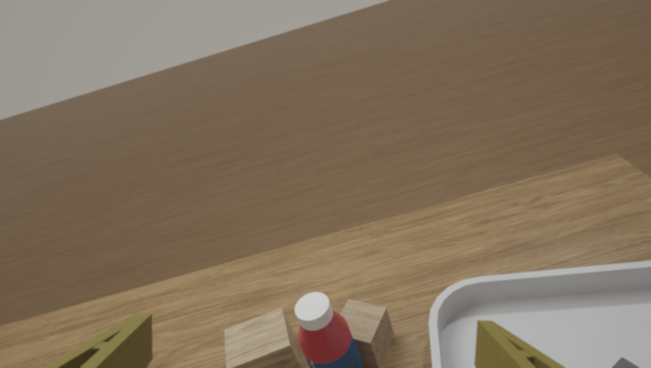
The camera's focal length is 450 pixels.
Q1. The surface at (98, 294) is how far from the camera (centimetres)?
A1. 174.2 cm

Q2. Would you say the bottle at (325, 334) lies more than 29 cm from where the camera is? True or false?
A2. True

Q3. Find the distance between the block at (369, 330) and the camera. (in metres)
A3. 0.428 m

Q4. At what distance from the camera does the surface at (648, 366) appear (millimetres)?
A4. 373 mm

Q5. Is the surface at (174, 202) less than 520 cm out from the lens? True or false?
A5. True

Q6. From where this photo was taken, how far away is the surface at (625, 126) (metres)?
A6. 1.726 m

